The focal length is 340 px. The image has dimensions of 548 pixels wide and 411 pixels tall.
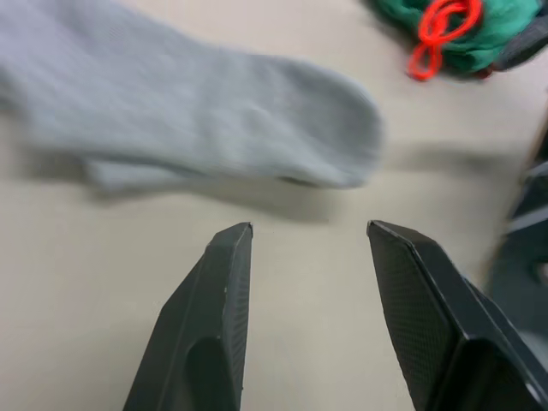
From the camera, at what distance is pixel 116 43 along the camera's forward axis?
17.4cm

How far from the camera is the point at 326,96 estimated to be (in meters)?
0.177

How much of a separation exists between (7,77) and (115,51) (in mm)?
50

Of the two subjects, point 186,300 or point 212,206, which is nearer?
point 186,300

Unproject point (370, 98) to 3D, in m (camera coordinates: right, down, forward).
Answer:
(0.049, -0.054, 0.170)

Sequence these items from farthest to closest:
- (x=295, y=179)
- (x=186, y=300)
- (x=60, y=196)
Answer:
1. (x=295, y=179)
2. (x=60, y=196)
3. (x=186, y=300)

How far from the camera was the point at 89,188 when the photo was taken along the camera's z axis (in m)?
0.138

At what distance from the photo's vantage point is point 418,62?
287 mm

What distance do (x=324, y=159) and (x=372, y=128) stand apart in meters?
0.029

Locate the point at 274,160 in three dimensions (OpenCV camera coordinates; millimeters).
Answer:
(0, -21, 160)

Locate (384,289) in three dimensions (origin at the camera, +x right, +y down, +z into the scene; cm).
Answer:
(2.9, 2.2, 8.8)

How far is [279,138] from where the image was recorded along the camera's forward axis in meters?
0.169

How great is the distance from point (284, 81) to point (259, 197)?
0.066 metres

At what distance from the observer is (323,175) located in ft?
0.537

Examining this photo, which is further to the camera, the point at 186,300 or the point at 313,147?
the point at 313,147

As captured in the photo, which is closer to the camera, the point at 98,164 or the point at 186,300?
the point at 186,300

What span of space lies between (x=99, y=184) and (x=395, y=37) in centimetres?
27.4

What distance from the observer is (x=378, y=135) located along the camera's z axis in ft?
0.556

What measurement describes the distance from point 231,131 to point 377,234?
99 millimetres

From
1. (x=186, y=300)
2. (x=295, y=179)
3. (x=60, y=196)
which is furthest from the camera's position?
(x=295, y=179)

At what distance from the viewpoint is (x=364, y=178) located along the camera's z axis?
0.168m

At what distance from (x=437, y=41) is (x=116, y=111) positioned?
10.47 inches

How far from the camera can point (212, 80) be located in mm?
183
